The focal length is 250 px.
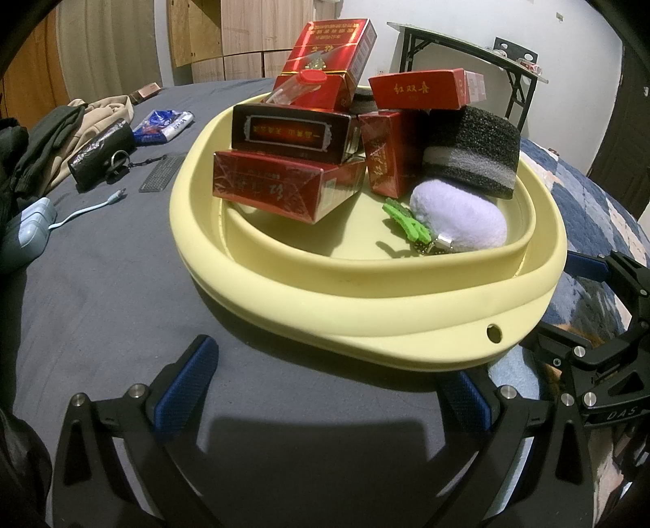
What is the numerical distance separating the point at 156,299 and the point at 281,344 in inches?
2.95

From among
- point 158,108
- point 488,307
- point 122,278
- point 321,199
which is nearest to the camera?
point 488,307

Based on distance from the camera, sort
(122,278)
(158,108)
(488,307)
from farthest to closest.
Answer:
(158,108), (122,278), (488,307)

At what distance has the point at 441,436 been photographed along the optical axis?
0.081m

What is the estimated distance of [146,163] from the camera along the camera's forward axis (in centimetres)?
18.8

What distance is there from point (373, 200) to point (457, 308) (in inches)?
4.09

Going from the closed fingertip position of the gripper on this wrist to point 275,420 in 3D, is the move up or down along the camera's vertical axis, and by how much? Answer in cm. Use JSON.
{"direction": "down", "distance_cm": 2.6}

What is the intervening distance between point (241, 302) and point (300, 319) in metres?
0.020

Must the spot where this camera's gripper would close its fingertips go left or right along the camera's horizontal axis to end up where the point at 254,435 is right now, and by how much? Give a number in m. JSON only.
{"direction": "left", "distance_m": 0.026}

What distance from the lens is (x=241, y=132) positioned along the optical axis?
97 millimetres

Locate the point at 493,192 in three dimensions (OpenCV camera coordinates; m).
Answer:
(0.096, -0.043, 0.108)

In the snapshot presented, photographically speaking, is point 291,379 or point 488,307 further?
point 291,379

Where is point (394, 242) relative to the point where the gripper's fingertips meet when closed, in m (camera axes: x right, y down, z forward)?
(0.043, -0.051, 0.007)

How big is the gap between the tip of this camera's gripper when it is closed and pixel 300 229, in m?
0.059

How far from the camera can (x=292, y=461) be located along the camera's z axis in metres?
0.077

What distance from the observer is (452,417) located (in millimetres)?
86

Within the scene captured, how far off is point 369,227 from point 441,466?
0.436 feet

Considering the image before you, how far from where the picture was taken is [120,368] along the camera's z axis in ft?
0.296

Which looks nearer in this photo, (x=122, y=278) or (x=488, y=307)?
(x=488, y=307)

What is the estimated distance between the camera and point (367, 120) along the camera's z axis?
121 millimetres

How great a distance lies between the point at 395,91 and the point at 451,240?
8.9 centimetres

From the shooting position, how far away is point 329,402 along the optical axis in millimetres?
93

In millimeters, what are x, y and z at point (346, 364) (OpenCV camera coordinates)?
(12, 41, 102)

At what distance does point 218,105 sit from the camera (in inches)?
10.06

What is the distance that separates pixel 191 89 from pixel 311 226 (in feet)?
1.375

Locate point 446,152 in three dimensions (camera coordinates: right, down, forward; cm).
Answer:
(7.0, -6.5, 11.3)

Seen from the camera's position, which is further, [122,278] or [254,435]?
[122,278]
